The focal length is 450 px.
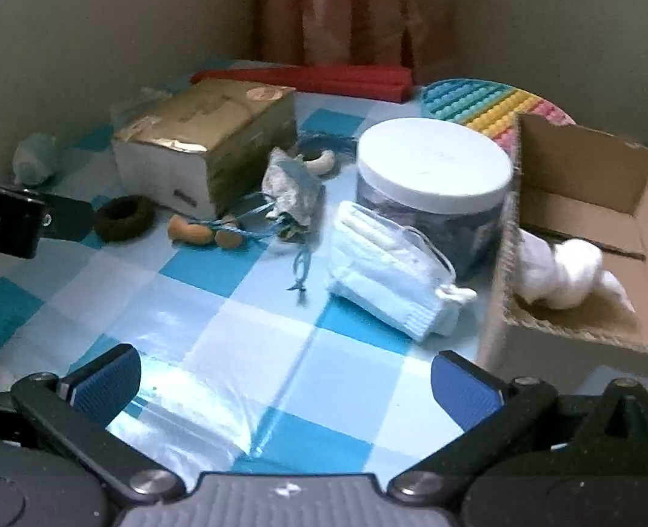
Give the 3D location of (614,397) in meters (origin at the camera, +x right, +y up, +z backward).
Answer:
(0.068, -0.031, -0.086)

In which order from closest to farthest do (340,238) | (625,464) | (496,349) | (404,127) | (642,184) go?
(625,464) → (496,349) → (340,238) → (404,127) → (642,184)

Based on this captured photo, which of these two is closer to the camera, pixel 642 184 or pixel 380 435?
pixel 380 435

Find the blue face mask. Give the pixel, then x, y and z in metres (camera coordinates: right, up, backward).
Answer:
[394, 276], at (0.037, -0.007, -0.235)

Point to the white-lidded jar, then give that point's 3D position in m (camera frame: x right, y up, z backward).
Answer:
(433, 188), at (0.059, 0.039, -0.234)

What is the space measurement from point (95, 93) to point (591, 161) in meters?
0.492

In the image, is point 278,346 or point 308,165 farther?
point 308,165

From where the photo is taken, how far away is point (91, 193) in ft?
1.131

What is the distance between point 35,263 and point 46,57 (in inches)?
8.66

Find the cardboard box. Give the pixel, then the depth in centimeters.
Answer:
[606, 346], 15.9 centimeters

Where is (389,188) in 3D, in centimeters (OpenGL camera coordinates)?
(3.6, 4.1, -24.3)

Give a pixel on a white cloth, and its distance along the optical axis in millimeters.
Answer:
[561,276], 221 millimeters

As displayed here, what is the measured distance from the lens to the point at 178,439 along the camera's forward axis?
0.194 meters

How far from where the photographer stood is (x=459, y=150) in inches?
10.46

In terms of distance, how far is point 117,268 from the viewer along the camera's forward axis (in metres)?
0.278

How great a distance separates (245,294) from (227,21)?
1.744ft

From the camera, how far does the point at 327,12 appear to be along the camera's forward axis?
0.567 meters

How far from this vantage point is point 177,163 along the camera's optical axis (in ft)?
0.951

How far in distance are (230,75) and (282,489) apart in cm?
53.9

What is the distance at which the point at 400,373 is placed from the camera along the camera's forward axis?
228 mm

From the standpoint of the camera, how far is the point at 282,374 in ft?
0.741
